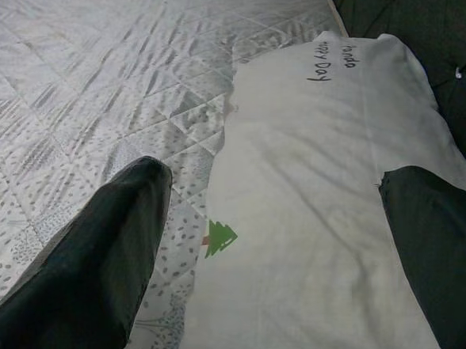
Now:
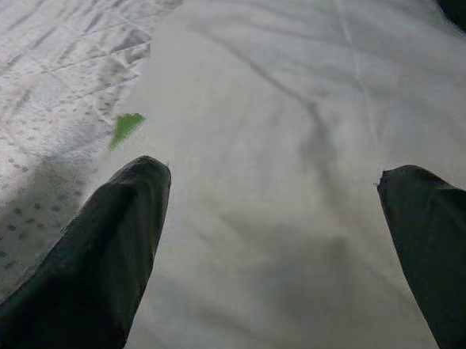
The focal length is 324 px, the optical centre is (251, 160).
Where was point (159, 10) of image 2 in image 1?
[206, 69]
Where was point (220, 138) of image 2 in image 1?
[297, 273]
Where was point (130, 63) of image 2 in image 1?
[187, 129]
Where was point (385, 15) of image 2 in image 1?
hidden
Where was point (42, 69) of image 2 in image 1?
[117, 135]
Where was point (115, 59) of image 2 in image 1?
[175, 124]
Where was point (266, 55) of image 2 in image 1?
[324, 206]
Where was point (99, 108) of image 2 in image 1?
hidden
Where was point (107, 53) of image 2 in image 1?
[167, 117]
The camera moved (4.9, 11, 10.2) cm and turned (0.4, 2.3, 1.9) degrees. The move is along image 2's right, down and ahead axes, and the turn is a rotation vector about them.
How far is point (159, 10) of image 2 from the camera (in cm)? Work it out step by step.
In image 1: (206, 69)
Lens distortion: small
Without the rotation = (206, 69) rotated by (-0.4, -2.3, -1.9) degrees = (190, 73)
Shift in y = 73 - 10 = 63 px
Pixels from centre = 73 - 160 = -87 px
Depth = (focal length * move down - pixels from centre * move ahead) / shift = (324 * 11 - (-87) * 10.2) / 63 = (3564 - (-887.4)) / 63 = 4451.4 / 63 = 70.7 cm
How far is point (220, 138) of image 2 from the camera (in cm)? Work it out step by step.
In image 1: (297, 273)
Lens distortion: small
Without the rotation = (297, 273) rotated by (-0.4, -2.3, -1.9) degrees = (288, 274)
Shift in y = 274 - 138 = 136 px
Pixels from centre = 274 - 160 = 114 px
Depth = (focal length * move down - pixels from centre * move ahead) / shift = (324 * 11 - 114 * 10.2) / 136 = (3564 - 1162.8) / 136 = 2401.2 / 136 = 17.7 cm
